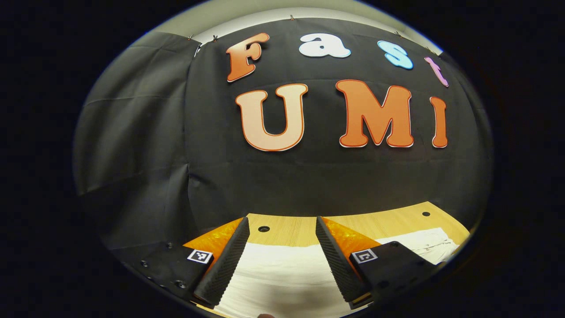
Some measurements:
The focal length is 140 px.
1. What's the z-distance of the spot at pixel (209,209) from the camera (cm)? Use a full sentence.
Along the camera's viewing axis, the spot at pixel (209,209) is 62.2 cm out.
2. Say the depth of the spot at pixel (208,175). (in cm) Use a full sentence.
Along the camera's viewing axis, the spot at pixel (208,175) is 60.4 cm out.
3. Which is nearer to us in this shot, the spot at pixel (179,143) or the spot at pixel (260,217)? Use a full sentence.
Of the spot at pixel (179,143) and the spot at pixel (260,217), the one in front from the camera's view is the spot at pixel (179,143).
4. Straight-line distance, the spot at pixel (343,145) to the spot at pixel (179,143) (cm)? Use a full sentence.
The spot at pixel (343,145) and the spot at pixel (179,143) are 74.1 cm apart.
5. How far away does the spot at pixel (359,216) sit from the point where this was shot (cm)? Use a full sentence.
The camera is separated from the spot at pixel (359,216) by 56.7 cm.
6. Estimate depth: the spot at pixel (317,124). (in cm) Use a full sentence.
In this image, the depth of the spot at pixel (317,124) is roughly 52.1 cm.
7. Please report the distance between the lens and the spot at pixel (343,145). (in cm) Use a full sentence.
In camera coordinates, the spot at pixel (343,145) has a depth of 51.4 cm.
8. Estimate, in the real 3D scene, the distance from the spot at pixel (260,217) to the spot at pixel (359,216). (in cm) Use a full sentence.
The direct distance between the spot at pixel (260,217) and the spot at pixel (359,216) works out to 50.2 cm.
